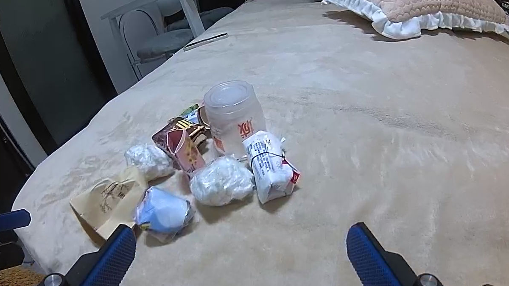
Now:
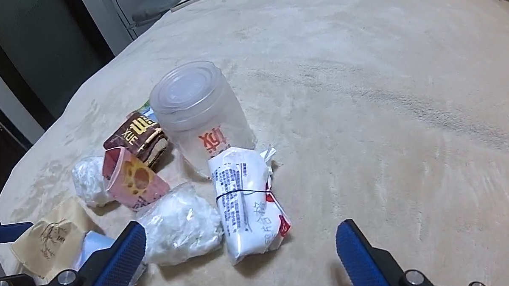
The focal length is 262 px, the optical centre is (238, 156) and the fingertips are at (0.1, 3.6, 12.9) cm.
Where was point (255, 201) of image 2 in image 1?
[276, 161]
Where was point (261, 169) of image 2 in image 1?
[278, 144]
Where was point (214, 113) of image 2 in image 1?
[249, 110]
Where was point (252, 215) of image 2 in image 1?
[276, 167]
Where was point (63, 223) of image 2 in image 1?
[127, 182]
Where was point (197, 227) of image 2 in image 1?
[239, 177]
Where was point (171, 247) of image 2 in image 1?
[223, 187]
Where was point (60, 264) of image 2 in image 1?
[114, 218]
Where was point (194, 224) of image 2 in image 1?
[237, 174]
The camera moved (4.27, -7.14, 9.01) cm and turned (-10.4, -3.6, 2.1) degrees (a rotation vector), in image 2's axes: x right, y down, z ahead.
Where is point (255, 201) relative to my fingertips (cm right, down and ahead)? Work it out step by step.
Same point in image 1: (276, 161)
Lens distortion: small
With the camera's turn undone = (276, 161) rotated by (10.4, 3.6, -2.1) degrees = (293, 111)
Disparity in y = 111 − 201 = -90 px
Pixels from centre = 111 − 156 = -45 px
Depth = (focal length × move down − pixels from centre × move ahead) ÷ disparity = (262 × (-7.14) − (-45) × 9.01) ÷ (-90) = (-1870.68 − (-405.45)) ÷ (-90) = -1465.23 ÷ (-90) = 16.3 cm
Right of the camera = (x − centre x) × depth ÷ focal length = (255 − 238) × 16.3 ÷ 262 = 1.1 cm
Down from the camera = (y − centre y) × depth ÷ focal length = (201 − 156) × 16.3 ÷ 262 = 2.8 cm
Offset = (right, down, depth) − fingertips = (1.1, 2.8, 16.3) − (0.1, 3.6, 12.9) = (1.0, -0.8, 3.4) cm
Is that point where the fingertips would close? no
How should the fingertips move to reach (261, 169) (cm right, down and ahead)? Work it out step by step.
Same point in image 1: (278, 144)
Lens distortion: small
With the camera's turn undone = (278, 144) rotated by (10.4, 3.6, -2.1) degrees = (295, 93)
Disparity in y = 93 − 169 = -76 px
Pixels from centre = 93 − 156 = -63 px
Depth = (focal length × move down − pixels from centre × move ahead) ÷ disparity = (262 × (-7.14) − (-63) × 9.01) ÷ (-76) = (-1870.68 − (-567.63)) ÷ (-76) = -1303.05 ÷ (-76) = 17.1 cm
Right of the camera = (x − centre x) × depth ÷ focal length = (261 − 238) × 17.1 ÷ 262 = 1.5 cm
Down from the camera = (y − centre y) × depth ÷ focal length = (169 − 156) × 17.1 ÷ 262 = 0.8 cm
Offset = (right, down, depth) − fingertips = (1.5, 0.8, 17.1) − (0.1, 3.6, 12.9) = (1.4, -2.8, 4.2) cm
Is that point where the fingertips would close? no
